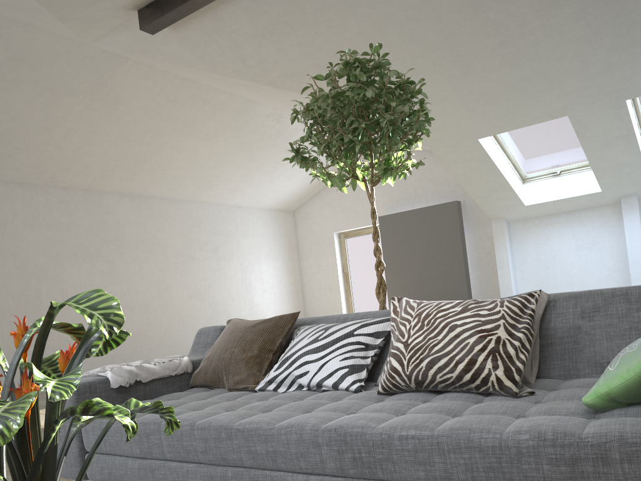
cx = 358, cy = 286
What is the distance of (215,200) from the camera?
10069mm

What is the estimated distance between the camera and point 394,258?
10434 mm

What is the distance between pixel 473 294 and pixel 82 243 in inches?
251

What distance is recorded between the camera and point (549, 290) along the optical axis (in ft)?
27.6

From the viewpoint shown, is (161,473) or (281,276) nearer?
(161,473)

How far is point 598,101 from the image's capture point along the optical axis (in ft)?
19.3

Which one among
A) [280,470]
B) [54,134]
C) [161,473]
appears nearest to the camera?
[280,470]

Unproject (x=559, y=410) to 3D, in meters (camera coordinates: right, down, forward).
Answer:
(0.51, 0.31, 1.40)

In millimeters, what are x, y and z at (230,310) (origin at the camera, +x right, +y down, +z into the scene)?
(-2358, 447, 10214)

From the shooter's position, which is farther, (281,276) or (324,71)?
(281,276)

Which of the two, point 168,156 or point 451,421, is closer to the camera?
point 451,421

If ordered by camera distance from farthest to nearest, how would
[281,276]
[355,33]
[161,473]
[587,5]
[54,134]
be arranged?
[281,276], [54,134], [355,33], [587,5], [161,473]

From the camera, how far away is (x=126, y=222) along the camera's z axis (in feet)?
28.2

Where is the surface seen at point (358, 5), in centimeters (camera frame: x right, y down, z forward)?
(-1, -252, 498)

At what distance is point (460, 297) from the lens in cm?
976

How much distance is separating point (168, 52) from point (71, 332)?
18.7ft

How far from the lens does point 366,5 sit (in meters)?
4.98

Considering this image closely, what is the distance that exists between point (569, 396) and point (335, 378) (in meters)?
0.87

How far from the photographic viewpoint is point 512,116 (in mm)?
6251

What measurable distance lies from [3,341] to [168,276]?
8.85 feet

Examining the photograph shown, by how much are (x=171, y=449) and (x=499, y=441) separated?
118 centimetres

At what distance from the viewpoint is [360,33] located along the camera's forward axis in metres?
5.29

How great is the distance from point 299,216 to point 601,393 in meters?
11.0
